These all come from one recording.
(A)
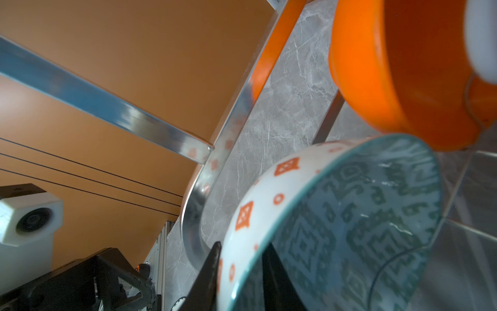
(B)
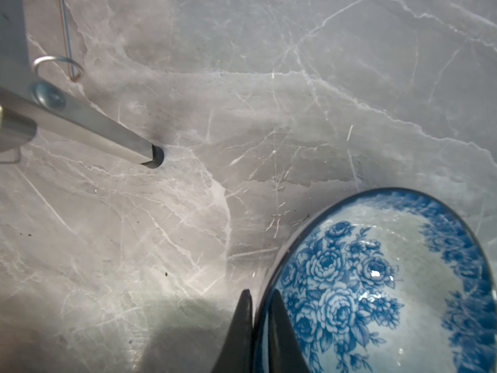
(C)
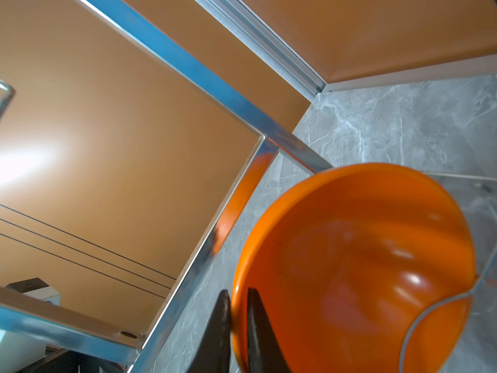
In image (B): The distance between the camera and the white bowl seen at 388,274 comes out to 12 cm.
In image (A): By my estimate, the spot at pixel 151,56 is 43 cm from the camera.
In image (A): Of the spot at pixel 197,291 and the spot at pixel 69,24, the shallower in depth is the spot at pixel 197,291.
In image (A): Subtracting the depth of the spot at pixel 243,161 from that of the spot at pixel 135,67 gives 6 cm.
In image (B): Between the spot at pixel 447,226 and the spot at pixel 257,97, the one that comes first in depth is the spot at pixel 447,226.
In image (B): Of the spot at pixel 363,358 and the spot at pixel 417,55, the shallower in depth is the spot at pixel 363,358.
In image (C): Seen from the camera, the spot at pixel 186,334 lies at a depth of 45 cm.
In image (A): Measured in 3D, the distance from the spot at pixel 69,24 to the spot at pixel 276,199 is 54 cm.
